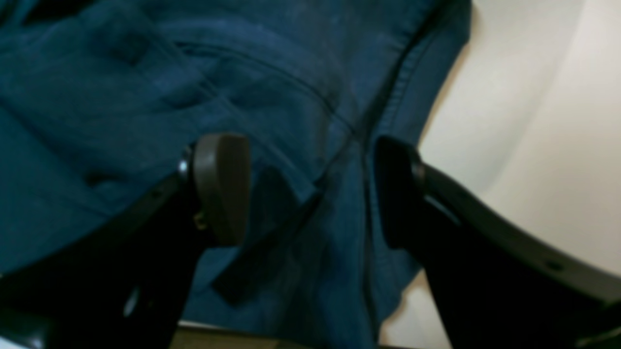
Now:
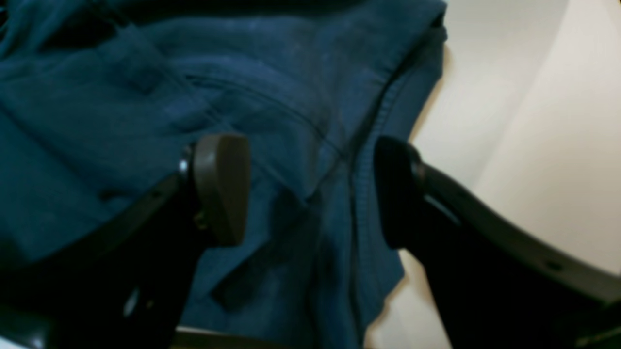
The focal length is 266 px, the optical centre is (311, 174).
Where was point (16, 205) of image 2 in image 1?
[0, 191]
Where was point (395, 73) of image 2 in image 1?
[415, 38]
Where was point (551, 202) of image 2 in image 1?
[587, 186]
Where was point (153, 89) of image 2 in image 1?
[140, 60]
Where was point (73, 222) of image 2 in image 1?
[61, 209]
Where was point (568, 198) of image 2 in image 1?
[606, 180]
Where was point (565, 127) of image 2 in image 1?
[605, 101]
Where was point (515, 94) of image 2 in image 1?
[550, 63]
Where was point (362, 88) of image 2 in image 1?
[377, 55]
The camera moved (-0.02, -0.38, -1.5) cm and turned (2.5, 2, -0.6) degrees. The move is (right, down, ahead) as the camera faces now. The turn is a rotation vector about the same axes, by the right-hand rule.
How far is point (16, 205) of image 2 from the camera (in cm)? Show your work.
In image 1: (0, 191)
Lens distortion: too large to triangulate
Depth by eye: about 12.4 cm
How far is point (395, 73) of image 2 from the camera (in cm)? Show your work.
In image 1: (415, 38)
Lens distortion: small
Without the rotation = (415, 38) rotated by (-2.5, -2, 0.6) degrees = (404, 55)
Disparity in y = 55 - 73 = -18 px
Pixels from centre = 55 - 174 = -119 px
Depth = (focal length * move down - pixels from centre * move ahead) / disparity = (266 * (-0.38) - (-119) * (-1.5)) / (-18) = (-101.08 - 178.5) / (-18) = -279.58 / (-18) = 15.5 cm
